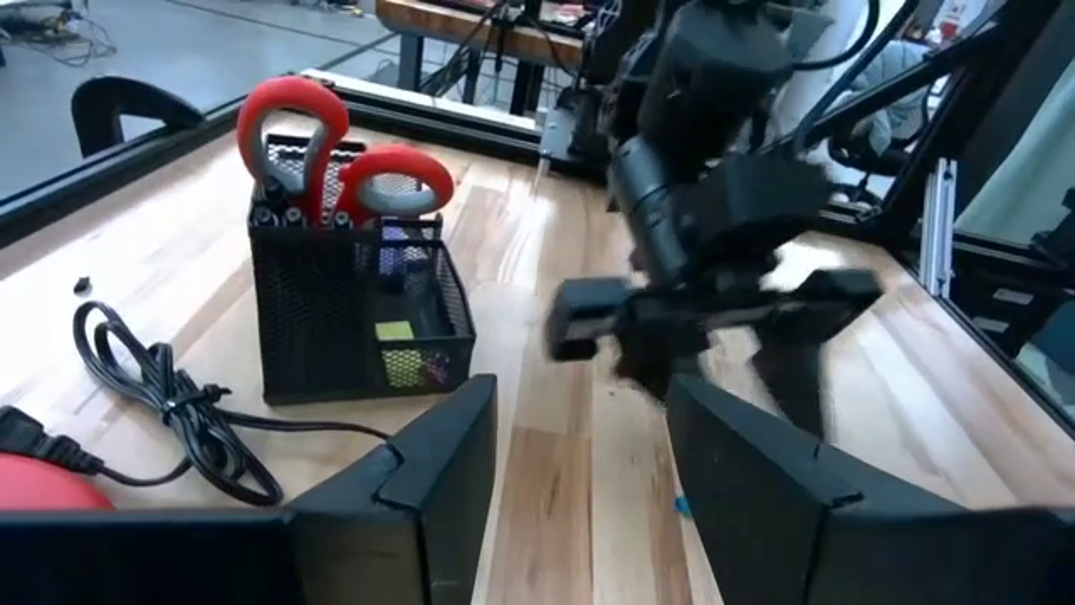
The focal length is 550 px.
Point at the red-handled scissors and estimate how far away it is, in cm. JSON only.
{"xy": [296, 93], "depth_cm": 18.7}
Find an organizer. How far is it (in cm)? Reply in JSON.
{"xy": [363, 311], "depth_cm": 25.6}
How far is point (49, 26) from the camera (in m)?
2.93
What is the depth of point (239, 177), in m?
0.45
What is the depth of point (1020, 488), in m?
0.33
